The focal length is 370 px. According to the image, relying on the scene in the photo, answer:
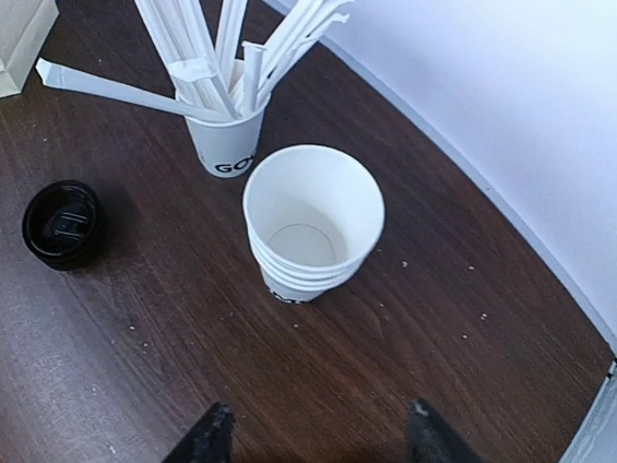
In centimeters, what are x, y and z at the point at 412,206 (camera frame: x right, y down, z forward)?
(12.2, -2.9, 42.4)

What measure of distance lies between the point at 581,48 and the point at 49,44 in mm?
746

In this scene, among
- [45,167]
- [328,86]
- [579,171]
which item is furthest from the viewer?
[328,86]

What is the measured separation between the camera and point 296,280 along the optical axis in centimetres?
24.3

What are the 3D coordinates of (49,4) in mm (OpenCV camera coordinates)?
(-455, -391, 451)

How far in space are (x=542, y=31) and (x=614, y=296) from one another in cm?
35.8

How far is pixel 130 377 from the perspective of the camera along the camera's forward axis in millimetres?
310

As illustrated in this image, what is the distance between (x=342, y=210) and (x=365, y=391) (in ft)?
0.620

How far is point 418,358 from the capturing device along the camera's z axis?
356 mm

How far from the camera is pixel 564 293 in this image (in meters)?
0.408

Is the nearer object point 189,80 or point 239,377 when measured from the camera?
point 189,80

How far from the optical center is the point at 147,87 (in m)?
0.443

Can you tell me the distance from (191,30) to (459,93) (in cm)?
33.4

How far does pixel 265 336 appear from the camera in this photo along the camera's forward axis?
34.5 cm

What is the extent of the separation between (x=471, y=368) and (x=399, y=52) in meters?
0.412

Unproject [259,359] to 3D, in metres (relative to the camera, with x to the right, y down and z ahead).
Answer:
(-0.047, 0.122, 0.336)

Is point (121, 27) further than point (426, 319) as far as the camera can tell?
Yes

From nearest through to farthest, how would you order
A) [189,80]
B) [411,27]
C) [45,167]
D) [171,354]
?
1. [189,80]
2. [171,354]
3. [45,167]
4. [411,27]

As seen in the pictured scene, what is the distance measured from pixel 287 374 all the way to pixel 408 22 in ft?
1.446

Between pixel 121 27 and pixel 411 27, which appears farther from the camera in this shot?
pixel 121 27

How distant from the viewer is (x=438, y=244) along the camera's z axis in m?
0.410

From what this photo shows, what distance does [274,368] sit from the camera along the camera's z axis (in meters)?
0.335

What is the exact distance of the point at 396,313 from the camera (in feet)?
1.219
